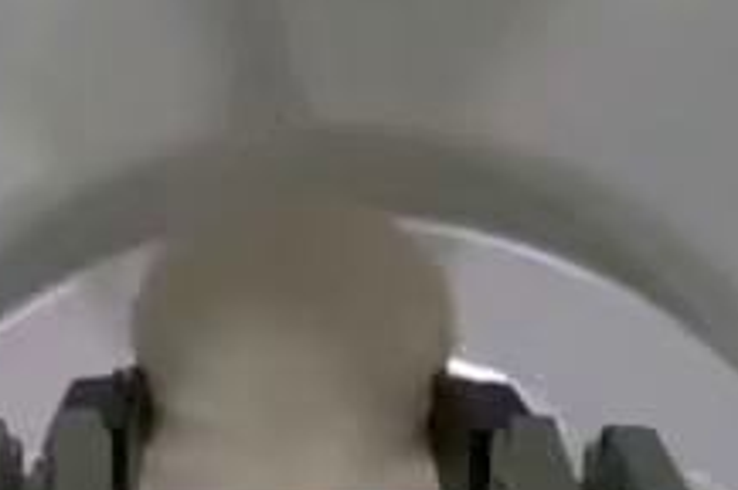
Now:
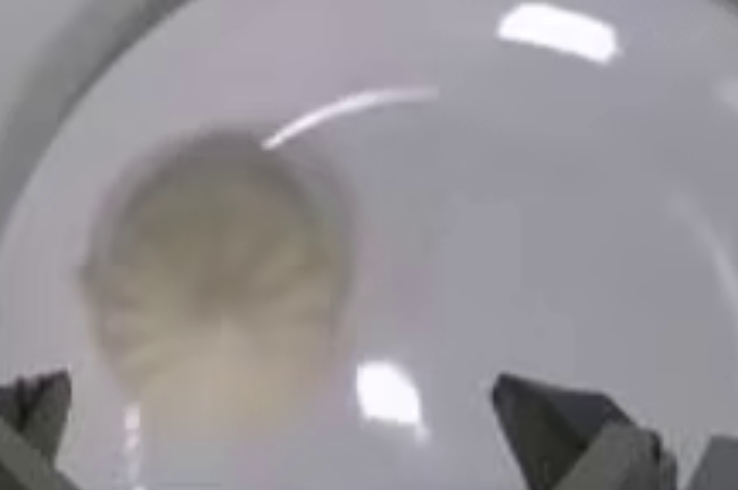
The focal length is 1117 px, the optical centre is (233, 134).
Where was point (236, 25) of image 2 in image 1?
[22, 372]
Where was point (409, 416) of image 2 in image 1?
out of view
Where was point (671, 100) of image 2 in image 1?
[576, 406]
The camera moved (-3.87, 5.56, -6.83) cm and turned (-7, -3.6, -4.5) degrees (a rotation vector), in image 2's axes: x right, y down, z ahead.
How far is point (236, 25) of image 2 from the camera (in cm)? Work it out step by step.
Same point in image 1: (22, 372)
Lens distortion: small
Without the rotation = (22, 372) rotated by (7, 3.6, 4.5) degrees = (85, 217)
Parallax in y = 217 - 25 = 192 px
Pixels from centre = 217 - 134 = 83 px
Depth = (focal length * move down - pixels from centre * move ahead) / parallax = (1117 * 5.56 - 83 * (-6.83)) / 192 = (6210.52 - (-566.89)) / 192 = 6777.41 / 192 = 35.3 cm
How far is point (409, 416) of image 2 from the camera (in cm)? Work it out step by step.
Same point in image 1: out of view, so can't triangulate
Estimated depth: about 37.9 cm
